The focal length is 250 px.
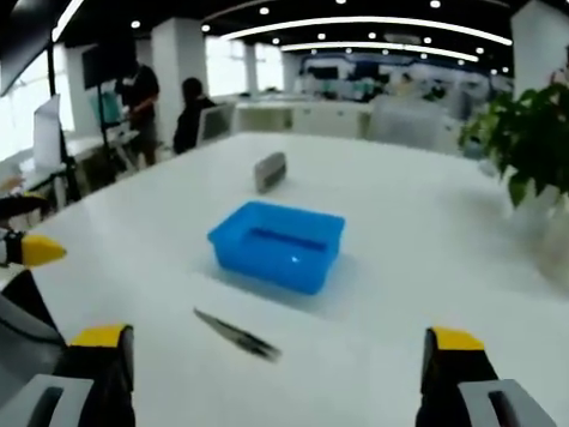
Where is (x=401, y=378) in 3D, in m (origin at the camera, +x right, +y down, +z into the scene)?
(0.119, 0.167, 0.196)

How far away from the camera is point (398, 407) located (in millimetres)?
168

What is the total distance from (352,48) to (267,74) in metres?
1.960

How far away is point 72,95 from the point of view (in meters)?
2.174

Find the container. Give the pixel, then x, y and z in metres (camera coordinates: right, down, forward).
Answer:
(277,244), at (-0.012, 0.050, 0.412)

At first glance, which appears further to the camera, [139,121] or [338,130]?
[338,130]

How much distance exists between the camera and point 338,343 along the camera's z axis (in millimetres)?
246

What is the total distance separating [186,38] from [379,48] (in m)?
3.847

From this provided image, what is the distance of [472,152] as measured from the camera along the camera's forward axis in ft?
8.591

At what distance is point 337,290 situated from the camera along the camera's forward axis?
1.041 feet

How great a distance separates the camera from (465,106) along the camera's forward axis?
8.024 feet

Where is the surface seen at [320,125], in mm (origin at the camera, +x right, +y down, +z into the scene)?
(404, -975, 2677)

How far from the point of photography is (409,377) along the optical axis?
0.195 m

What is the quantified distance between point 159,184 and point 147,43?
3.810 m

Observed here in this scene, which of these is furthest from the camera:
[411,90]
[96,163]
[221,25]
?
[411,90]

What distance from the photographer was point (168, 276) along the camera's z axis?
1.130 ft

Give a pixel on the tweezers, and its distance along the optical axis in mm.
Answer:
(236, 337), 257 mm

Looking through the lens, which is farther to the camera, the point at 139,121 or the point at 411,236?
the point at 139,121

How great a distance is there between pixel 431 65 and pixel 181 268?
568.3 centimetres
